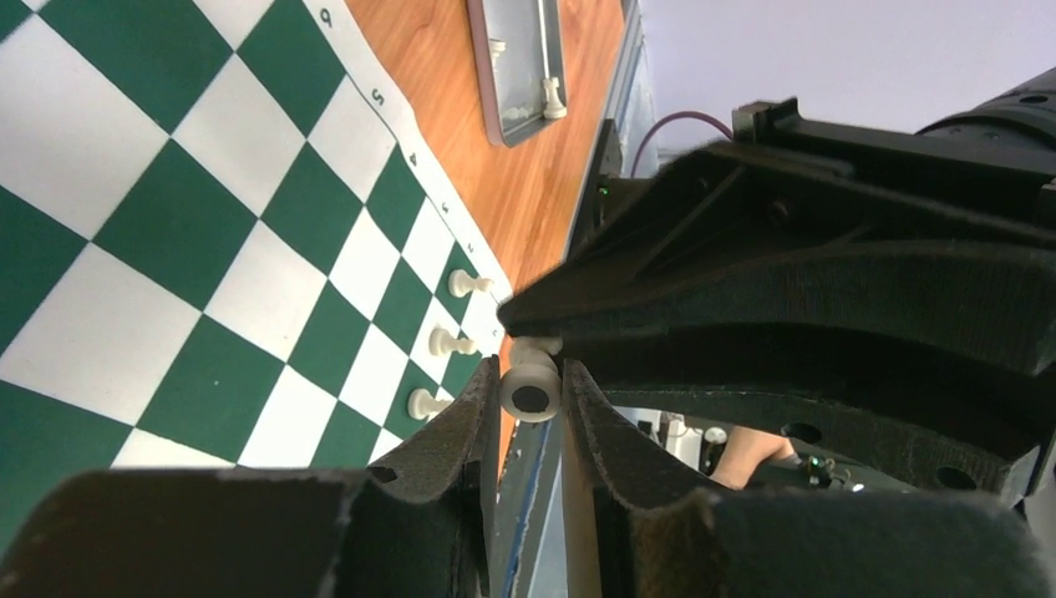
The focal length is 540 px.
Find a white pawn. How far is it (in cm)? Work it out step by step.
Location: (445, 345)
Edge pixels: (429, 341), (475, 341)
Size in pixels = 475 - 429 = 46 px
Physical size ≈ 2.5 cm
Depth = focal length · physical size / size in pixels = 540 · 2.5 / 46 = 29.3 cm
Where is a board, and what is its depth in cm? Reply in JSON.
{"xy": [239, 231], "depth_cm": 17.6}
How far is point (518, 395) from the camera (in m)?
0.141
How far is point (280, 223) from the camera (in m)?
0.191
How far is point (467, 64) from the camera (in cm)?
30.4
